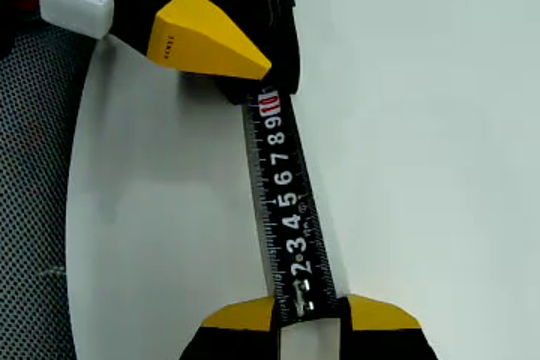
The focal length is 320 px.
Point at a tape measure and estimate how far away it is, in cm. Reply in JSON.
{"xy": [288, 227], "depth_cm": 11.7}
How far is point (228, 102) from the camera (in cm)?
17.1
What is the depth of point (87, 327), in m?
0.117
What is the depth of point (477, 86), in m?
0.170
